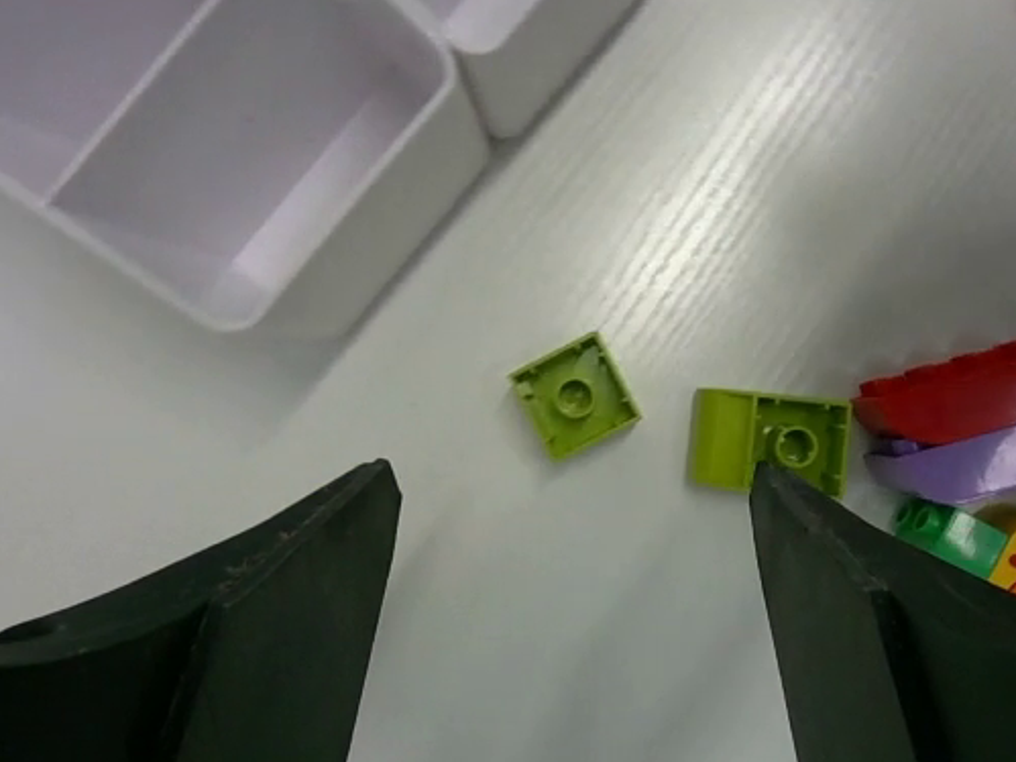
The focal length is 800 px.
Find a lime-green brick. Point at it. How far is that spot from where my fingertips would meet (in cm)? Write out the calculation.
Where the fingertips would meet: at (569, 481), depth ~ 14.9 cm
Lime-green brick: at (742, 426), depth ~ 25.4 cm
Forward = object depth - fingertip depth = 25.4 - 14.9 = 10.5 cm
Right of the fingertips ~ 5.0 cm
Down from the fingertips ~ -0.4 cm
Total distance = sqrt(forward**2 + right**2 + down**2) = sqrt(10.5**2 + 5.0**2 + (-0.4)**2) = 11.6 cm
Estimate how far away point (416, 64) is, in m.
0.232
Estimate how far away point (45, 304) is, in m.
0.274
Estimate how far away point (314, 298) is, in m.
0.226
